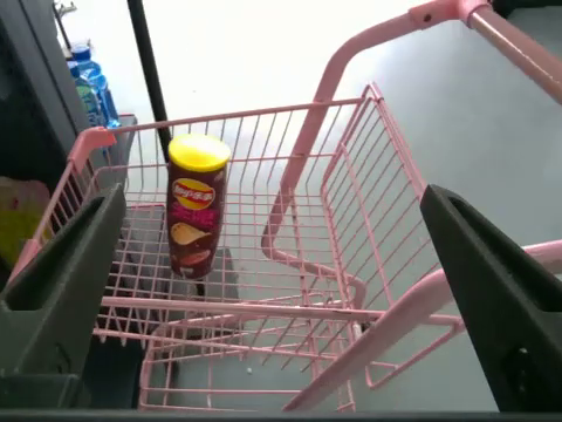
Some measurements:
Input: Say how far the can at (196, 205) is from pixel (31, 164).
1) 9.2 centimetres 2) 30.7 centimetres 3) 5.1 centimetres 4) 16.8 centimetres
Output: 2
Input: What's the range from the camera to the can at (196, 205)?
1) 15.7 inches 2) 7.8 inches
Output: 1
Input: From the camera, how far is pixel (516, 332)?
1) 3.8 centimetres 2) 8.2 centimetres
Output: 2
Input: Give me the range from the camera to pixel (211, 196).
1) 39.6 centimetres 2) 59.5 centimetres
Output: 1
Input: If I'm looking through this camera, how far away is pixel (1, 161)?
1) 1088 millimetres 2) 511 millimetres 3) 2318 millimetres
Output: 2
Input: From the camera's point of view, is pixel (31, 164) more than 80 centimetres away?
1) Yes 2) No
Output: 2
